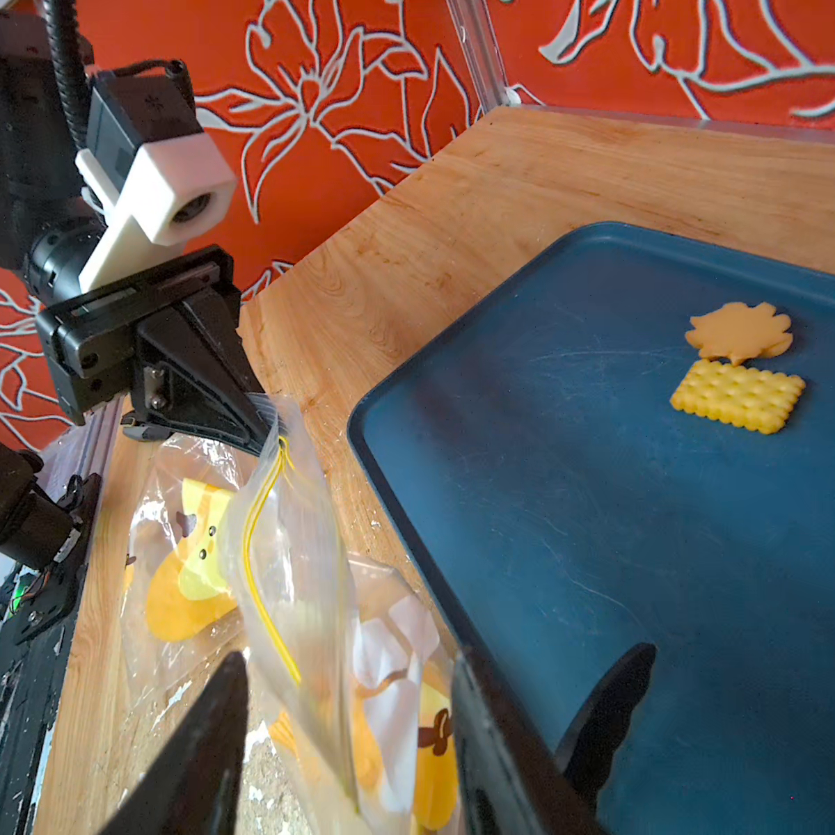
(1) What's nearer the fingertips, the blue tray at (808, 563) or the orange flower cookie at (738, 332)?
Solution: the blue tray
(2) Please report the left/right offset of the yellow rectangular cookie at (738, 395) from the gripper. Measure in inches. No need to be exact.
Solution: 8 in to the right
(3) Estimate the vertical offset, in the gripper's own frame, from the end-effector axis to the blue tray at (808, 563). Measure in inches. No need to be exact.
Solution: 2 in down
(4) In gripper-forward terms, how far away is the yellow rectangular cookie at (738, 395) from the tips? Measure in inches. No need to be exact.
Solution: 6 in
